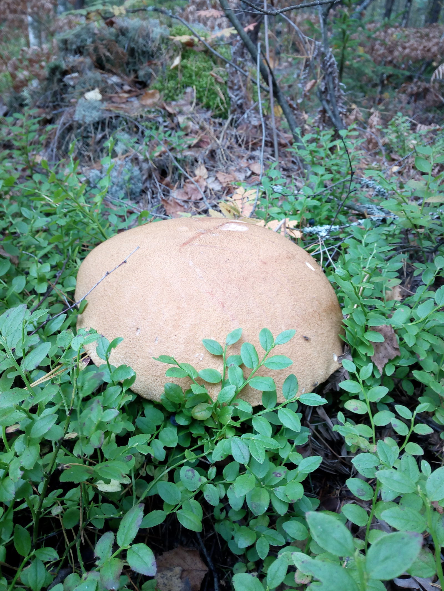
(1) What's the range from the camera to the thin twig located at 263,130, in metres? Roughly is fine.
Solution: Somewhere near 0.59m.
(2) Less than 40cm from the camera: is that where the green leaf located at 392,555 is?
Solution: Yep.
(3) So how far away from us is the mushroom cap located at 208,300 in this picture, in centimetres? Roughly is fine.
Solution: The depth is 30cm.
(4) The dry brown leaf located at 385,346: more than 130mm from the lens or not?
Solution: Yep.
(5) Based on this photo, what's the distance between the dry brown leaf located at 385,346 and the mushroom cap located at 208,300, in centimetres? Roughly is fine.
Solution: roughly 14cm
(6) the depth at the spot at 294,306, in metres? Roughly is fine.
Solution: 0.31m, roughly.
